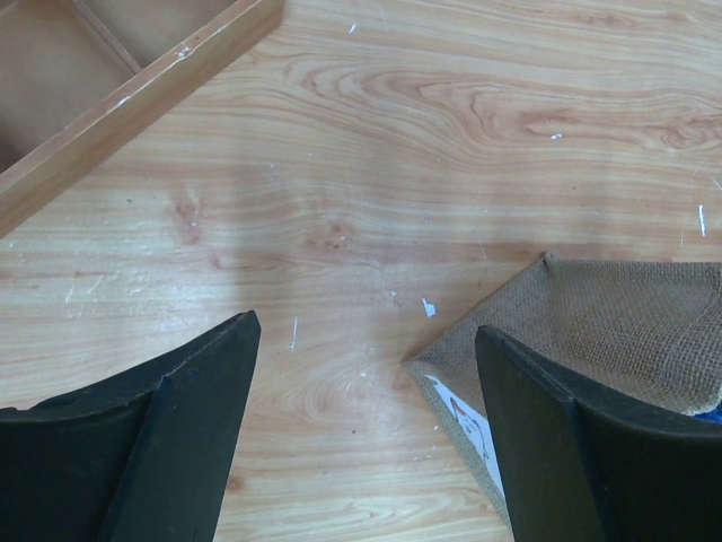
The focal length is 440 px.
> Is the point at (669, 412) nearer the camera than the point at (639, 252), or is it the reverse?
The point at (669, 412).
> Estimate the true distance between the point at (526, 259) and the point at (355, 462).
18.9 cm.
> The canvas bag seen at (615, 328) from the point at (518, 295), distance? It may not be in the frame, in which case answer "unknown".
8.1 cm.
